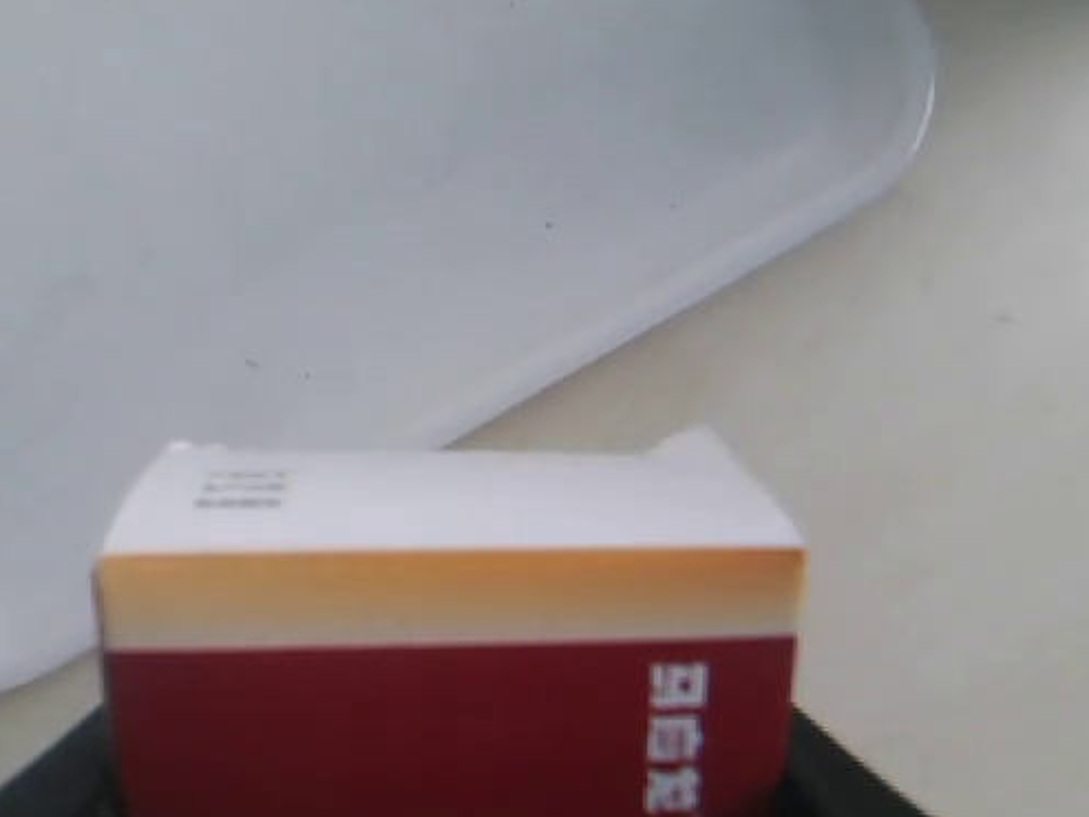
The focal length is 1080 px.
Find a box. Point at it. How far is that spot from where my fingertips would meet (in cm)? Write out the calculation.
Where the fingertips would meet: pixel (468, 748), depth ≈ 12.0 cm
Box: pixel (447, 731), depth ≈ 9.0 cm
Forward = object depth - fingertip depth = 9.0 - 12.0 = -3.0 cm
Right of the fingertips ≈ -0.2 cm
Down from the fingertips ≈ -0.9 cm
Total distance = √(forward² + right² + down²) = √((-3.0)² + (-0.2)² + (-0.9)²) = 3.1 cm
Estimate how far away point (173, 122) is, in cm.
23.1
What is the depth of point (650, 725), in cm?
9.2
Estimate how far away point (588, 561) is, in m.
0.088
